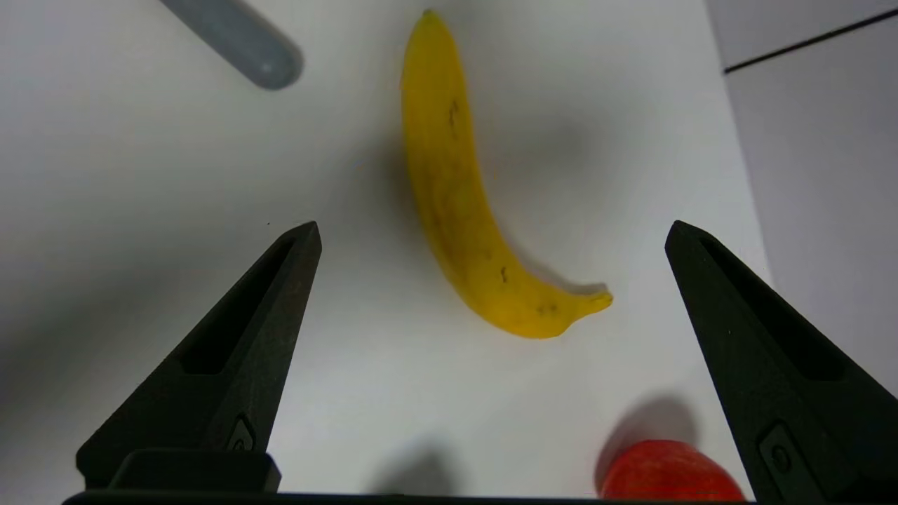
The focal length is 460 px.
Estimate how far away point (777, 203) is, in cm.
33.3
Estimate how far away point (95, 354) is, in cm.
22.1
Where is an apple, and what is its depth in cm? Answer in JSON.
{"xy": [666, 477], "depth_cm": 27.9}
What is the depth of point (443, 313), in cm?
28.1
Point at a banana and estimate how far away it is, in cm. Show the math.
Location: (464, 211)
Opposite edges: (401, 78), (559, 335)
Apparent span = √((559 − 401)² + (335 − 78)²) = 302 px
Real span ≈ 17.5 cm
Distance = focal length × real span / apparent span = 460 × 17.5 / 302 = 26.7 cm
